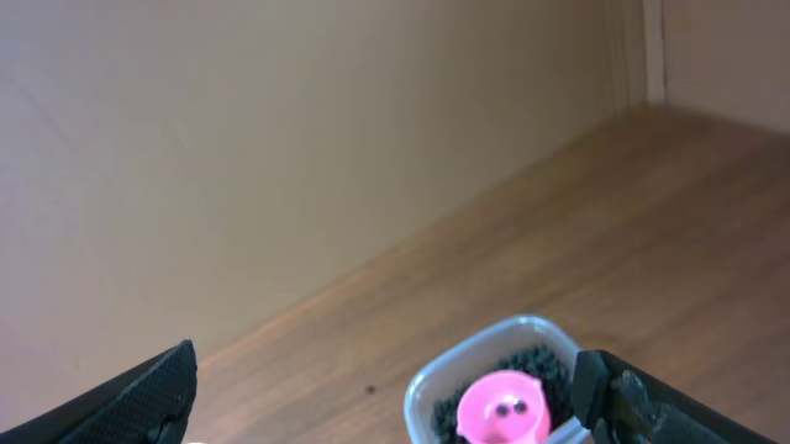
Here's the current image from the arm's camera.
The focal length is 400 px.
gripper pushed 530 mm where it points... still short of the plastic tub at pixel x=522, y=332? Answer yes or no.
no

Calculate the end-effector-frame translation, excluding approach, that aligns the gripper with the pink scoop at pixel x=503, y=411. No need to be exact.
You'd go 99 mm to the right and 231 mm down.

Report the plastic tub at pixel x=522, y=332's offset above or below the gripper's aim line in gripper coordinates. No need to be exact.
The TCP, moving up or down in gripper coordinates to center on the plastic tub at pixel x=522, y=332, needs to go 181 mm down.

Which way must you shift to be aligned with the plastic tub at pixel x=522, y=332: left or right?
Should be right.

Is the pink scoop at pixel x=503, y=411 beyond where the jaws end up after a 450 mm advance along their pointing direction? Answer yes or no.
no

